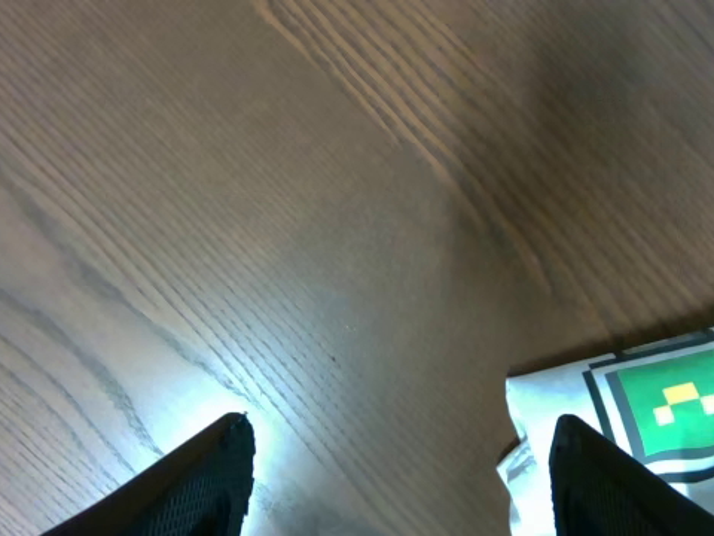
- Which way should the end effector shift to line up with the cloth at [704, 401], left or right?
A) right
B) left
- A)
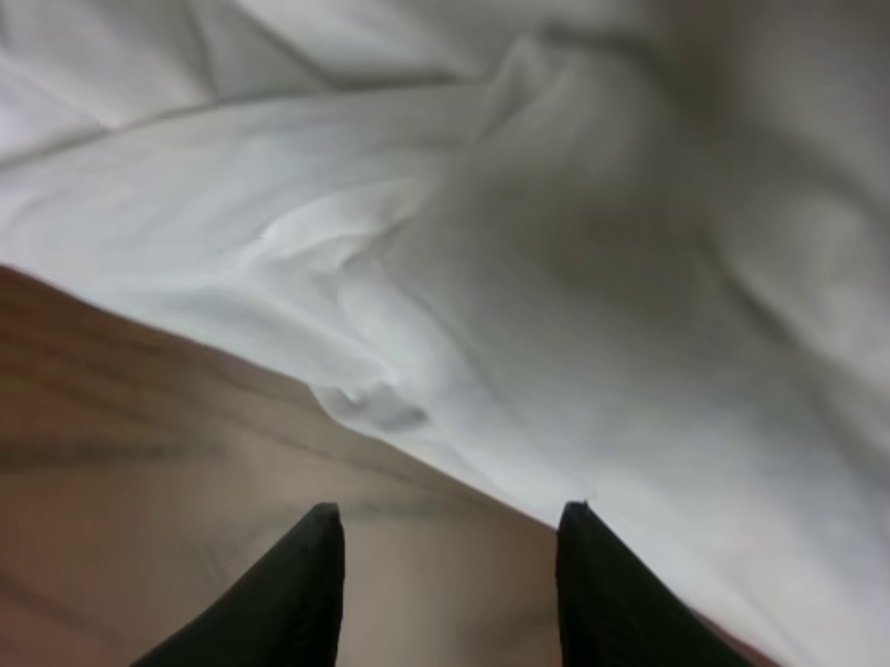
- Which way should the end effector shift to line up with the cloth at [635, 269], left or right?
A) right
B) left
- A)
